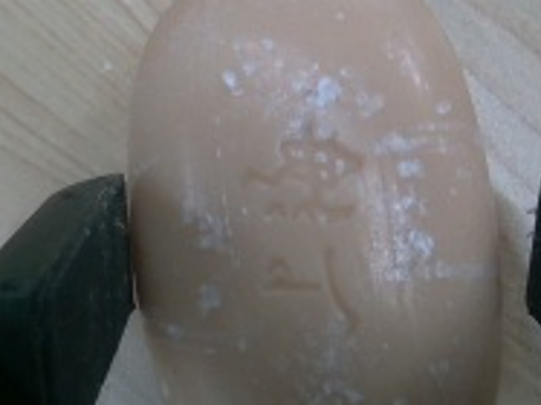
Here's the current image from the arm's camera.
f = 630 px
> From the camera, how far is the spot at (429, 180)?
about 90 millimetres
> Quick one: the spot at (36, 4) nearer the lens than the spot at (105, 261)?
nope
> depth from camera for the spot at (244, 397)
about 92 millimetres
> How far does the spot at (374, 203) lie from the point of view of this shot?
about 89 millimetres
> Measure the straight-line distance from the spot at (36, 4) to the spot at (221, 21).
about 50 millimetres
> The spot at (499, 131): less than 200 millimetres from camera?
yep
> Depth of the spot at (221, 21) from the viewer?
about 94 millimetres
